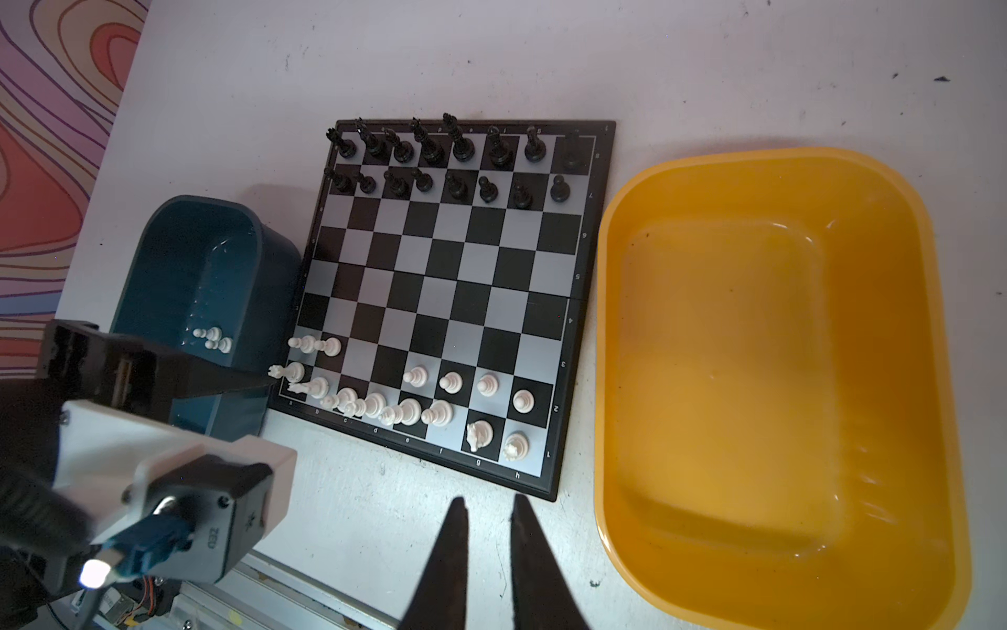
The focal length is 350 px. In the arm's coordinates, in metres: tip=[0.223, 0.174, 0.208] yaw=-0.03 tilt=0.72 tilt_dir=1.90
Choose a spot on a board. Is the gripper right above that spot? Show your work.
Board: pixel (436, 261)
Going straight down, the gripper lands at: (551, 435)
Offset right in the picture ≈ -0.095 m
Offset up in the picture ≈ 0.136 m
Picture right, in the arm's axes = (cos(yaw), sin(yaw)) = (cos(-0.03), sin(-0.03)) = (1.000, -0.030)
Picture up, in the arm's axes = (-sin(yaw), cos(yaw)) = (0.030, 1.000)
Move = offset right · picture right + offset up · picture up = -0.095 · (1.000, -0.030) + 0.136 · (0.030, 1.000) = (-0.091, 0.139) m
New position = tip + move = (0.223, 0.174) + (-0.091, 0.139) = (0.132, 0.313) m
Length of the move = √((-0.091)² + 0.139²) = 0.166 m
Lined up (within 0.02 m)? 0.166 ≥ 0.02, so no
